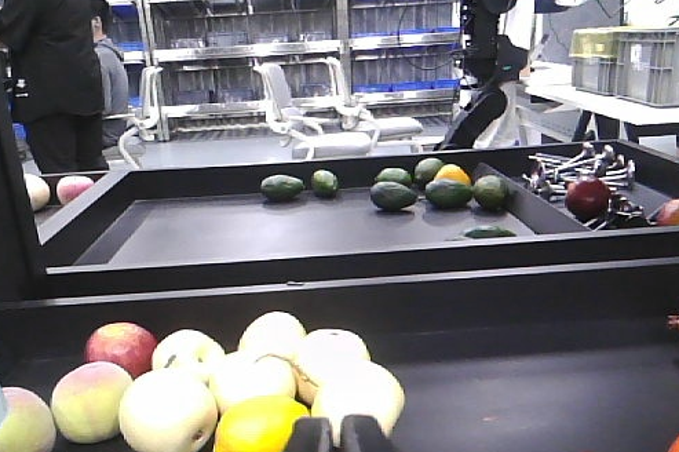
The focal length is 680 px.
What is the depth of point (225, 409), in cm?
62.9
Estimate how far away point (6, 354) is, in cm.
83.3
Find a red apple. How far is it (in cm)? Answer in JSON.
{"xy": [588, 194], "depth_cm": 121.6}
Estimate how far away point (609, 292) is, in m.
0.838
